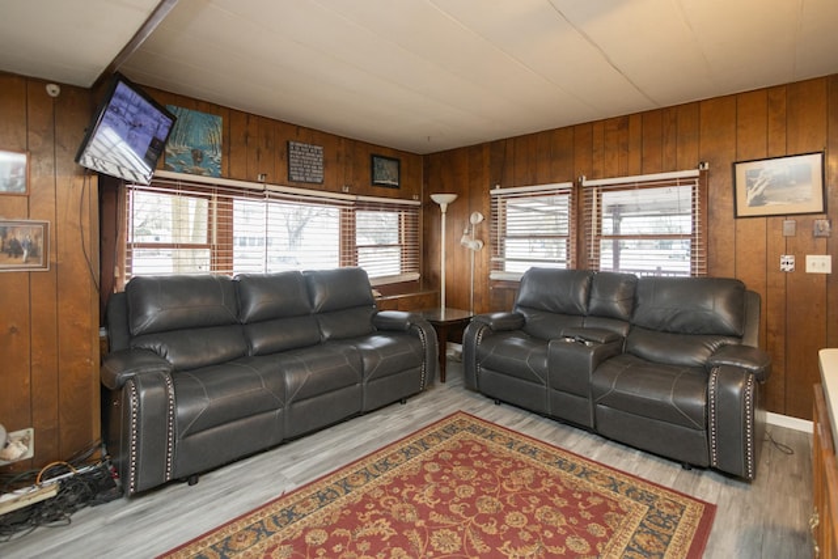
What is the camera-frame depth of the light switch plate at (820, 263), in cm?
292.8
